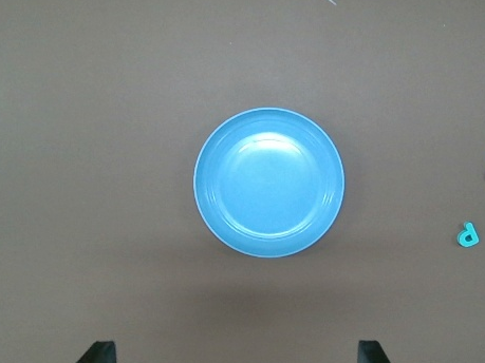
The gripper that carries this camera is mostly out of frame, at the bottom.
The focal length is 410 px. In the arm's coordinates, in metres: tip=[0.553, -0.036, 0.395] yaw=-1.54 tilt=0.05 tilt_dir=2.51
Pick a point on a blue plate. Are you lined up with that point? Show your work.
Blue plate: pixel (268, 183)
Spot straight below the gripper: (265, 204)
Offset right in the picture ≈ 0.006 m
Offset up in the picture ≈ 0.030 m
Picture right, in the arm's axes = (cos(yaw), sin(yaw)) = (cos(-1.54), sin(-1.54)) = (0.031, -1.000)
Picture up, in the arm's axes = (-sin(yaw), cos(yaw)) = (1.000, 0.031)
Move = offset right × picture right + offset up × picture up = 0.006 × (0.031, -1.000) + 0.030 × (1.000, 0.031) = (0.030, -0.005) m
Target = tip + move = (0.553, -0.036) + (0.030, -0.005) = (0.583, -0.041) m
Distance to move = √(0.030² + (-0.005)²) = 0.030 m
Lined up (within 0.02 m)? 0.030 ≥ 0.02, so no
